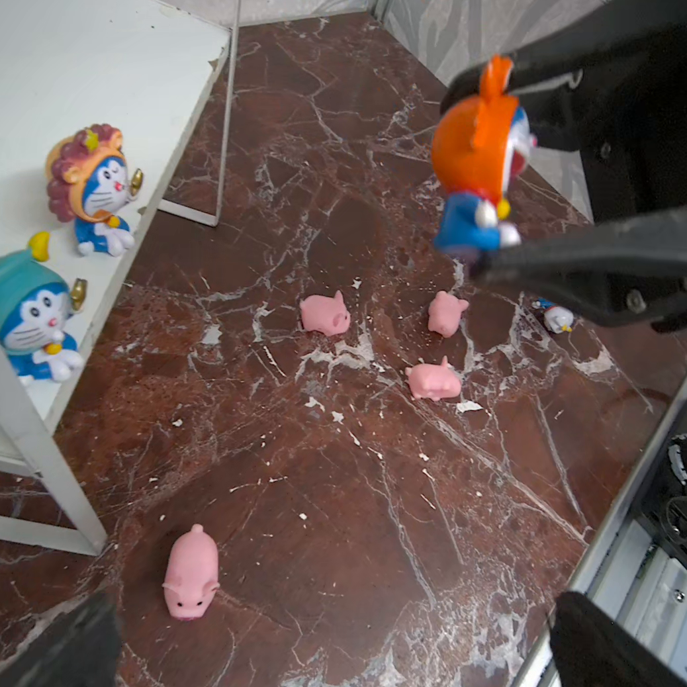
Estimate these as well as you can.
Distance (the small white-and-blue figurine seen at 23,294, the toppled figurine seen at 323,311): 0.278 m.
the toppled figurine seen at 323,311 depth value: 0.397 m.
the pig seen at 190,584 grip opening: 0.030 m.
